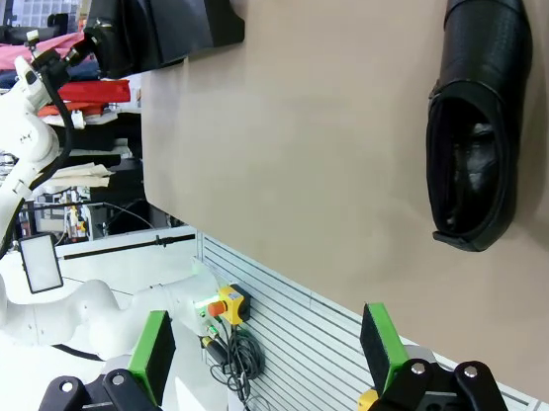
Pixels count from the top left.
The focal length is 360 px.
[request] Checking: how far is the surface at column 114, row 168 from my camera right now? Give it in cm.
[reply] 203.9 cm.
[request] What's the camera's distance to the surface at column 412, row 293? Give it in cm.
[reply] 38.1 cm.
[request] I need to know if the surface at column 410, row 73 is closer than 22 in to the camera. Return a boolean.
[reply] True
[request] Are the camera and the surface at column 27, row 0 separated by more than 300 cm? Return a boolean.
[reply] True
